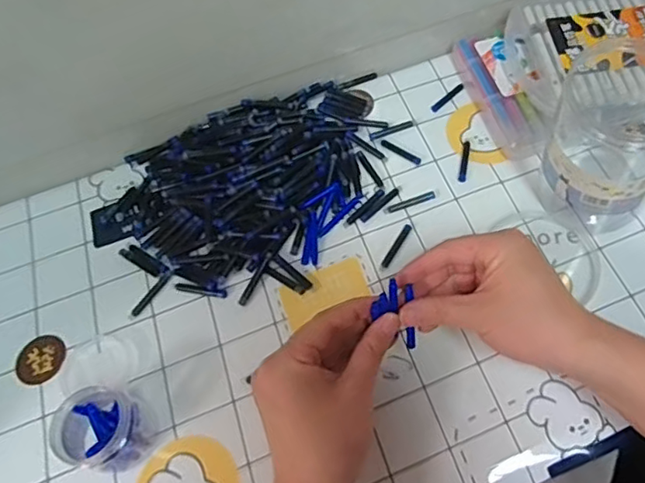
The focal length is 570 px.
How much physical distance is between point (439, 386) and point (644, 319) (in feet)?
0.61

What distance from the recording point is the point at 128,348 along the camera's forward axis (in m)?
0.52

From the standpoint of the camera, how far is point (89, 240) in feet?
1.92

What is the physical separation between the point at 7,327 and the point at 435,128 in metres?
0.43

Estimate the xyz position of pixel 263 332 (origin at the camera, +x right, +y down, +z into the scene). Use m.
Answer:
(-0.046, 0.075, 0.511)

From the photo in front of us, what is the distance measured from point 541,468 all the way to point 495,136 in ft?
0.99

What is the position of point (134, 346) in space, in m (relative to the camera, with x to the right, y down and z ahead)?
(-0.153, 0.086, 0.524)

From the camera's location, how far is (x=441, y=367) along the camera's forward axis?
470 mm

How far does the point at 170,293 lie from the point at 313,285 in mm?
127

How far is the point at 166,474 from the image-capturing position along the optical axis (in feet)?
1.56

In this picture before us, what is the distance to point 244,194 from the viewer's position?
0.55 m

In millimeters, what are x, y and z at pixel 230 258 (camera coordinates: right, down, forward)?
(-79, 13, 536)

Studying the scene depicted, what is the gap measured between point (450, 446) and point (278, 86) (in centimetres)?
38.1

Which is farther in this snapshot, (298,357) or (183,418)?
(183,418)

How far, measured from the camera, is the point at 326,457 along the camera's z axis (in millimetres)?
365

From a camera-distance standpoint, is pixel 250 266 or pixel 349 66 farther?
pixel 349 66

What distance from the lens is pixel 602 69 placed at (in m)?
0.51

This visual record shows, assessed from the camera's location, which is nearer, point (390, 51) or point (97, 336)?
point (97, 336)

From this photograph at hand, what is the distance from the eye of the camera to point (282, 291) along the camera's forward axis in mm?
521

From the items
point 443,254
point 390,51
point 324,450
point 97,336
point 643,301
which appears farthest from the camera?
point 390,51

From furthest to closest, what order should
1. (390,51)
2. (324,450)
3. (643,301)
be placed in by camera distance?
(390,51), (643,301), (324,450)

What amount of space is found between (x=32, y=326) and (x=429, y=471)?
361mm

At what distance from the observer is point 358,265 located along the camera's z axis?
52.3 cm
